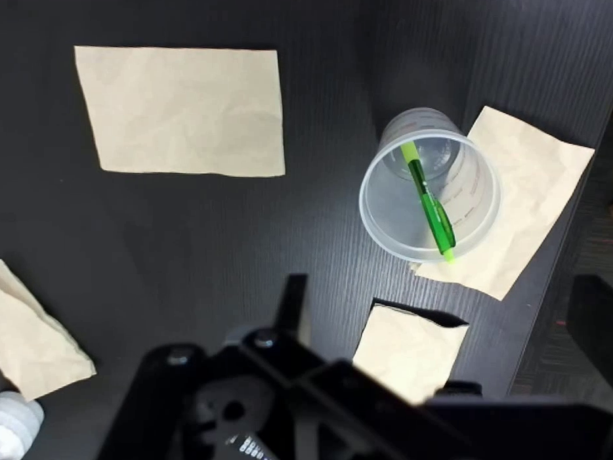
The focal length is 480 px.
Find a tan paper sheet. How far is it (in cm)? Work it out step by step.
Position in the image: (184, 104)
Edge pixels: (87, 108), (282, 114)
Span in pixels = sqrt((282 - 87)**2 + (114 - 108)**2) = 195 px
True span ~ 16.7 cm
Depth = focal length * true span / span in pixels = 480 * 16.7 / 195 = 41.1 cm
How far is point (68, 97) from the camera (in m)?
0.406
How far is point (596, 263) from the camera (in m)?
1.396
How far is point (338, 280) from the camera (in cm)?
48.0
